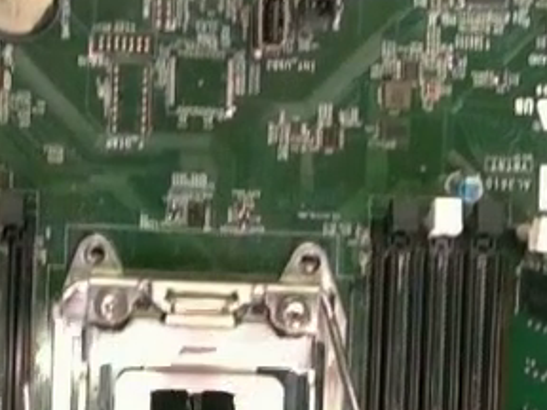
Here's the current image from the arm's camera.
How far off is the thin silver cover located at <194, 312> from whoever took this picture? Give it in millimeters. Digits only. 193
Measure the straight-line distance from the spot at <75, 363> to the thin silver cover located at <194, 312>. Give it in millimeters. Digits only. 34
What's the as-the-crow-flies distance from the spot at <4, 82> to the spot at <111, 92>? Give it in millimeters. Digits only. 28
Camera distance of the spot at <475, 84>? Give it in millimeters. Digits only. 206
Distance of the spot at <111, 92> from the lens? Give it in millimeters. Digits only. 191
